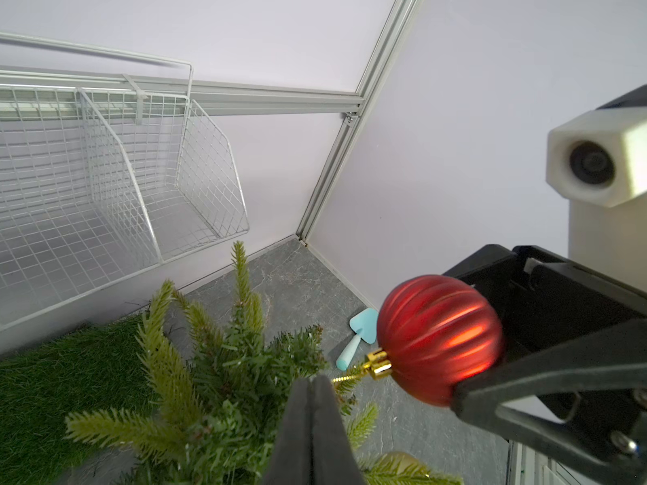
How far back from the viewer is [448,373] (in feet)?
0.361

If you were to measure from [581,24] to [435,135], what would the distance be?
0.795ft

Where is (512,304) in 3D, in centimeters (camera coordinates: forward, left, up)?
(17.3, -11.3, -3.5)

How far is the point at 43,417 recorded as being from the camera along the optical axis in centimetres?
32.8

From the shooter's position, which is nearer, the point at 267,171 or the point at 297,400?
the point at 297,400

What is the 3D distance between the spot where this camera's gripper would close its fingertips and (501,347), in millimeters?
81

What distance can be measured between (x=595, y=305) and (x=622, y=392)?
0.037m

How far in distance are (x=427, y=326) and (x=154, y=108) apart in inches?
13.30

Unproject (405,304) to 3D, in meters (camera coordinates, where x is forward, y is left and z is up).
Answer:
(0.128, -0.037, -0.026)

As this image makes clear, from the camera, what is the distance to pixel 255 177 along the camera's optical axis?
1.812ft

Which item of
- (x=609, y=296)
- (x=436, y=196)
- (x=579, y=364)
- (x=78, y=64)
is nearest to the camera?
(x=579, y=364)

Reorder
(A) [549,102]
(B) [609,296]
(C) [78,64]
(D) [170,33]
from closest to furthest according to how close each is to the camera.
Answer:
1. (B) [609,296]
2. (C) [78,64]
3. (D) [170,33]
4. (A) [549,102]

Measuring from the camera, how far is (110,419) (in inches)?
5.40

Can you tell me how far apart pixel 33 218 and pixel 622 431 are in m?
0.497

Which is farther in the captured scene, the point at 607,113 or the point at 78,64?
the point at 78,64

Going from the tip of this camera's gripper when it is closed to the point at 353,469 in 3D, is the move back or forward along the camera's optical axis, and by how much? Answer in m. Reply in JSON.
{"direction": "back", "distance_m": 0.036}

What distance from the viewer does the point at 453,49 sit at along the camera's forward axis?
0.535 m

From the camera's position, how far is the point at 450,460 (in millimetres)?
561

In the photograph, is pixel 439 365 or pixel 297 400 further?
pixel 439 365

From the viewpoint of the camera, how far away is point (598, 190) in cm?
11.5

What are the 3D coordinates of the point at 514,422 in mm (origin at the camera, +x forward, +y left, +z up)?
(110, -72, -64)

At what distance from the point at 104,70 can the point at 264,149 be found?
0.288 m

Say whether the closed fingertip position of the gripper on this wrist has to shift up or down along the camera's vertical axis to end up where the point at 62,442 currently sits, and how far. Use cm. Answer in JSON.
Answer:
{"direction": "down", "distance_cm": 18.7}

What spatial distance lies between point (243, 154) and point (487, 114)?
464 mm

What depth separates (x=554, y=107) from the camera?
0.483 meters

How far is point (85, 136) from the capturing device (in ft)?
0.913

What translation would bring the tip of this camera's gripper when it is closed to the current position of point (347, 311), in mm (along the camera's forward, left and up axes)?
(623, -68, -119)
